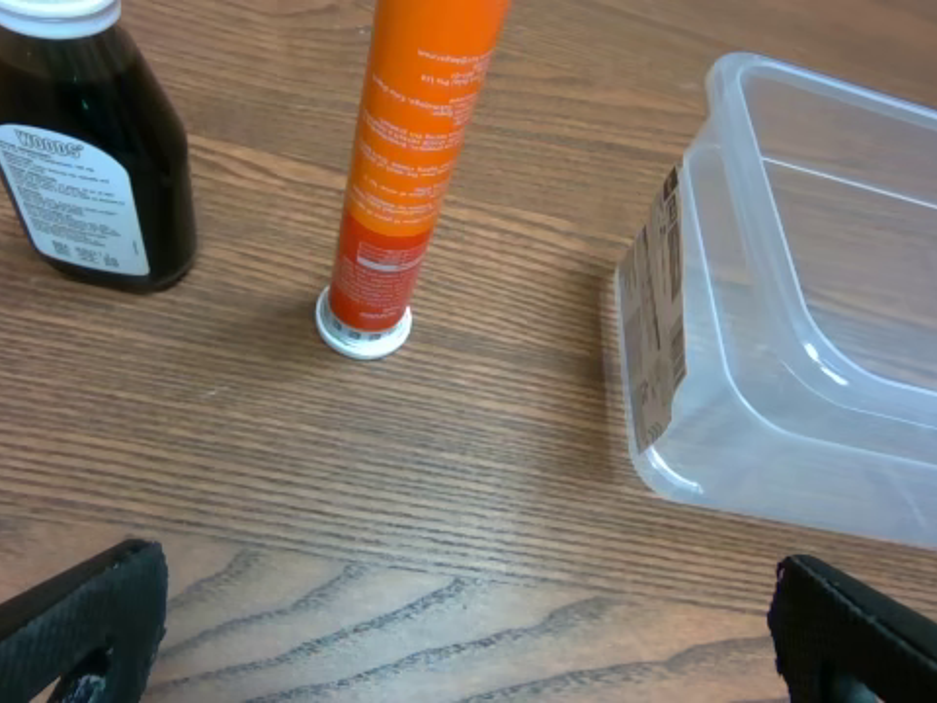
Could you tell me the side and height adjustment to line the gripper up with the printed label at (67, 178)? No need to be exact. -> Left by 11 cm; up by 4 cm
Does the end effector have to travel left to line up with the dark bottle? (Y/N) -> Y
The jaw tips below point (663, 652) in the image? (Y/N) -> N
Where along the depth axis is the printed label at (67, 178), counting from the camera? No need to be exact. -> Approx. 17 cm
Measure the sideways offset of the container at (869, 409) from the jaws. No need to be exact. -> Right by 9 cm
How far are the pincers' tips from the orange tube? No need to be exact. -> Approx. 10 cm
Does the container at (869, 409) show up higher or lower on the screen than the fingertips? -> Higher
